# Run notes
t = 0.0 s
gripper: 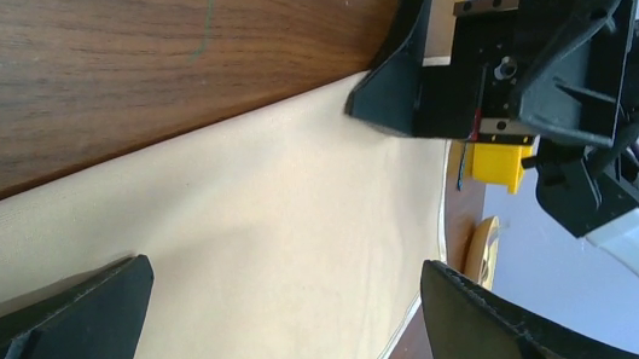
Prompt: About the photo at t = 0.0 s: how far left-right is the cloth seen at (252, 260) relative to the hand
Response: left 1.6 centimeters

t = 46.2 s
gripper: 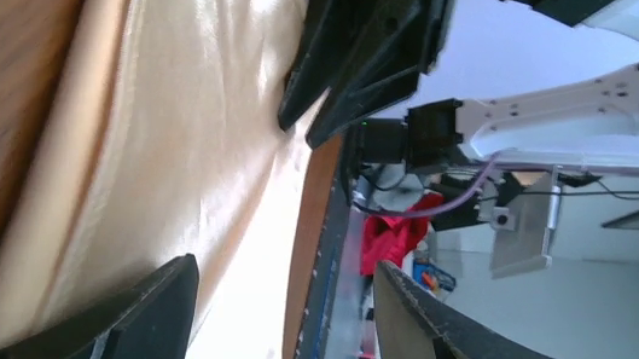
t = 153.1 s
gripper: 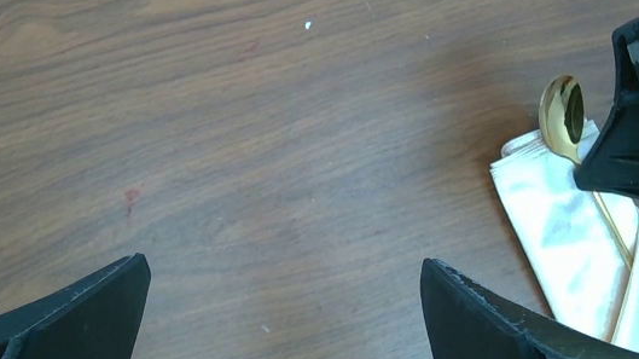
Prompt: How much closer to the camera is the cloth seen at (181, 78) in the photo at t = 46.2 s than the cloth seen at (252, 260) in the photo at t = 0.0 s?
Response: 4.9 centimeters

